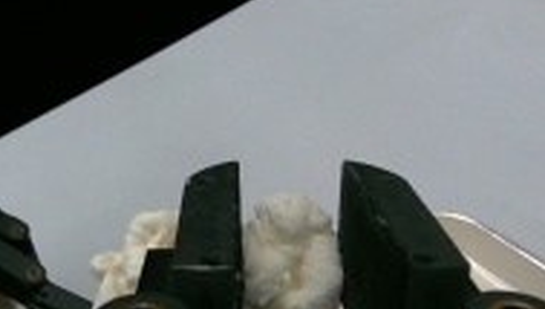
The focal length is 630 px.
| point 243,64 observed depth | 49.7 cm |
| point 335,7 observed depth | 52.7 cm |
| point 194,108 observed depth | 46.9 cm |
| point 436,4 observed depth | 47.7 cm |
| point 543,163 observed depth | 32.3 cm |
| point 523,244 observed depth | 28.8 cm |
